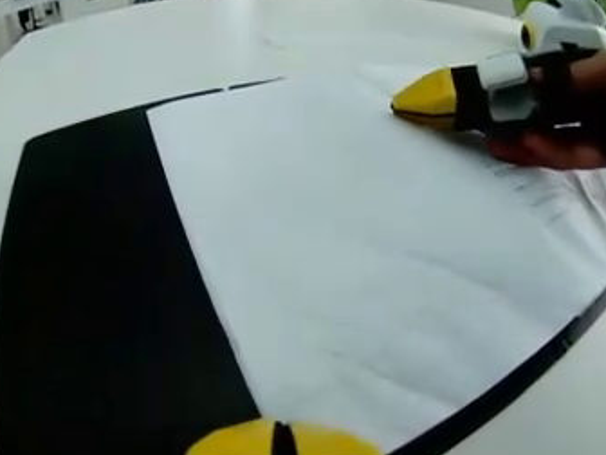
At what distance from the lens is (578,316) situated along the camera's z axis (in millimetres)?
156

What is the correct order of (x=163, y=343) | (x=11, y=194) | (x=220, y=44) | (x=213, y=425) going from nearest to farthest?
(x=213, y=425)
(x=163, y=343)
(x=11, y=194)
(x=220, y=44)

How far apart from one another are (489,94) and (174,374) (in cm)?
24.0

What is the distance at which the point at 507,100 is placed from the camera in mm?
213

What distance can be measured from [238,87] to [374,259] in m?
0.234

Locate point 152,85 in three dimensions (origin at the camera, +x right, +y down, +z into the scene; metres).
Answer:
(-0.146, -0.142, 0.336)

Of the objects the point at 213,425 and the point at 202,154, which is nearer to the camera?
the point at 213,425

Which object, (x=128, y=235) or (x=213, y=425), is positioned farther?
(x=128, y=235)

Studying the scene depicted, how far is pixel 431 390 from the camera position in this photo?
0.129 meters

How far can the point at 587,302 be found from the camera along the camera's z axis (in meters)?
0.159

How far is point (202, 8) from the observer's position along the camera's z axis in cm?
67.5

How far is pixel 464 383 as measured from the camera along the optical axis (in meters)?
0.131

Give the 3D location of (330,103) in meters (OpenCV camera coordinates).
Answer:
(0.023, -0.100, 0.296)

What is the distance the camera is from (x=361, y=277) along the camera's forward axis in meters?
0.168

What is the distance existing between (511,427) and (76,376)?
6.90 inches

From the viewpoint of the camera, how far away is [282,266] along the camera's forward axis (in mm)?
171

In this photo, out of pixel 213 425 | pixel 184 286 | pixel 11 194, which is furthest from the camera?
pixel 11 194

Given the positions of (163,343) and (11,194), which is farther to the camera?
(11,194)

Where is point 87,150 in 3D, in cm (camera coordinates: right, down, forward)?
(-15.7, -5.9, 24.4)

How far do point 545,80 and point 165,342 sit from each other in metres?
0.260

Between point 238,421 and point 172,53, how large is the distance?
43.8 cm

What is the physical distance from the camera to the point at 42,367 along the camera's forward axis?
123 mm

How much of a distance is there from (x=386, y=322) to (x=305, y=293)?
37 millimetres
